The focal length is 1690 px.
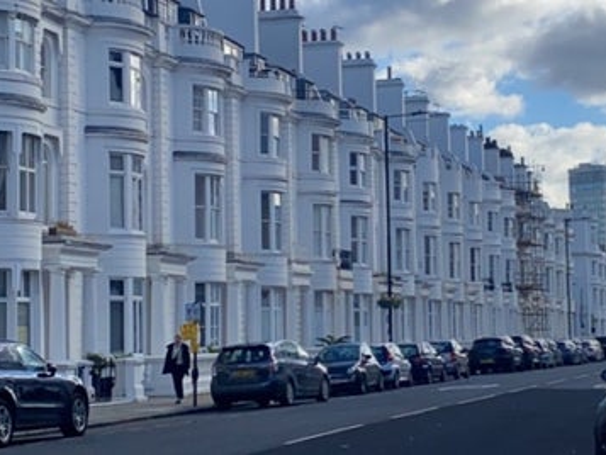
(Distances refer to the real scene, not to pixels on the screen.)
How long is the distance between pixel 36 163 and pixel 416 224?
138ft

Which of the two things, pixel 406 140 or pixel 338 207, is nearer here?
pixel 338 207

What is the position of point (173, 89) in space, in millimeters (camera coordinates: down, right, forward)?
(-3918, -3647, 48243)

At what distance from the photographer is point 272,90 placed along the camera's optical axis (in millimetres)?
54794

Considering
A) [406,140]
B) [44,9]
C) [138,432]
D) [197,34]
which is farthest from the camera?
[406,140]

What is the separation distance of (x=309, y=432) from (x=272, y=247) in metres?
28.9

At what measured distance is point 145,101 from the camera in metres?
46.2

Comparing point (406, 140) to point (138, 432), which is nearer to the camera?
point (138, 432)

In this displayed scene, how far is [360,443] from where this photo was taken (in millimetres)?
23757

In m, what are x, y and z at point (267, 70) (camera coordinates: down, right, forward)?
(-5.19, -1.17, 56.09)

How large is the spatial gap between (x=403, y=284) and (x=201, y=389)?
27.9 meters

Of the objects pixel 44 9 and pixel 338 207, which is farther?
pixel 338 207

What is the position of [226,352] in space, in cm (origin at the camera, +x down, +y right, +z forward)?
(286, -175, 3900)

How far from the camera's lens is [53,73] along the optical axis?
41332 mm

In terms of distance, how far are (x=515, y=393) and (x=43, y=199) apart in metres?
12.4

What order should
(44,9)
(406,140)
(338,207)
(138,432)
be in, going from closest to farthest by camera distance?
(138,432)
(44,9)
(338,207)
(406,140)

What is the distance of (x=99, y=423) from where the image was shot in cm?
3267

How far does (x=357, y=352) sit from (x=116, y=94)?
30.8ft

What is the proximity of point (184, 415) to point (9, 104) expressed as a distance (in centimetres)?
777

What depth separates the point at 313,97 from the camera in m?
62.2

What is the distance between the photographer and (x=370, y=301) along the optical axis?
2707 inches

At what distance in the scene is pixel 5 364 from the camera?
88.0 feet

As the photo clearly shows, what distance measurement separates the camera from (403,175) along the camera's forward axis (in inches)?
2997
